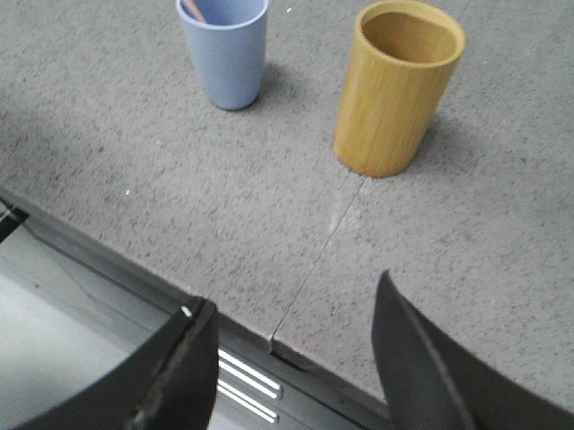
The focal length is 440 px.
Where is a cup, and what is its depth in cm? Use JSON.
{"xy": [407, 48], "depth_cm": 37.5}
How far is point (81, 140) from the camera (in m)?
0.427
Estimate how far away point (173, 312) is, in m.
0.473
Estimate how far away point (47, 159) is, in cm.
41.3
